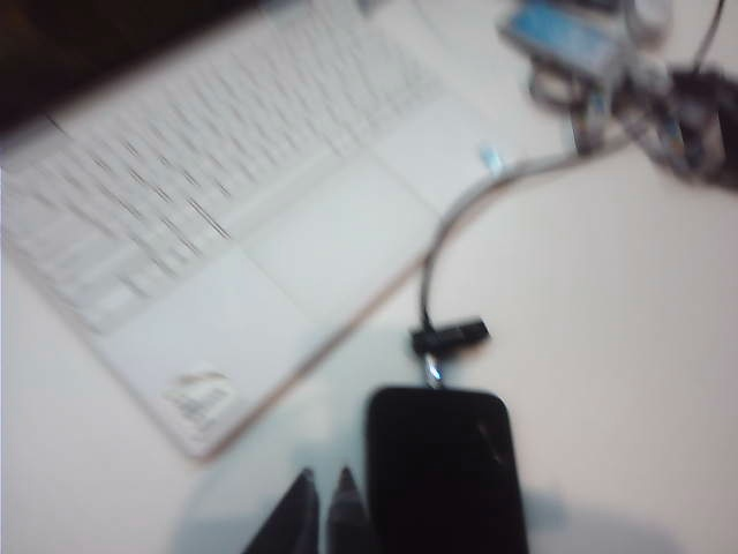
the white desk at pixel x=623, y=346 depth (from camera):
33.2 centimeters
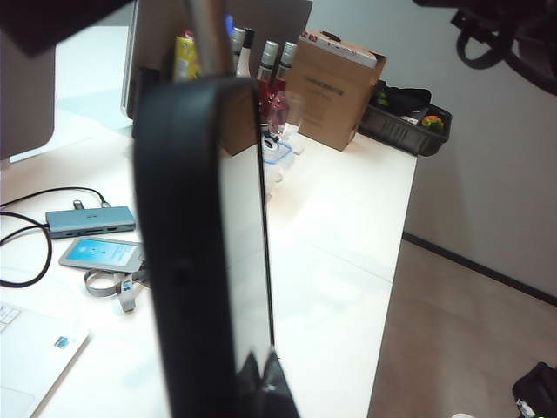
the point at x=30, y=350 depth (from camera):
43.1 centimeters
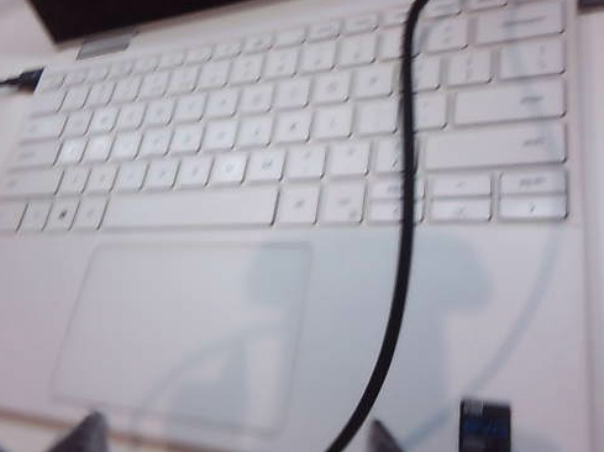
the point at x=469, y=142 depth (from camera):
20.8 centimeters
